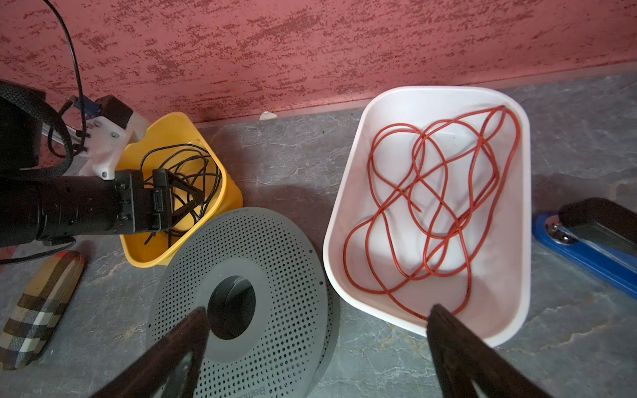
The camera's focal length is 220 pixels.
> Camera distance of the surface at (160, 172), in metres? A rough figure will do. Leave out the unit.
0.26
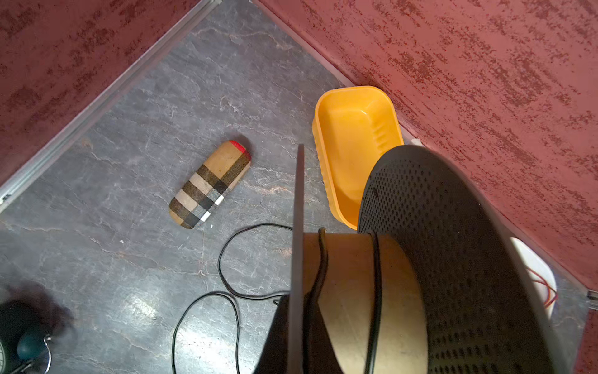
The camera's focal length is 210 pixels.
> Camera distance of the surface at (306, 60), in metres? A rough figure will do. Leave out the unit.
0.46
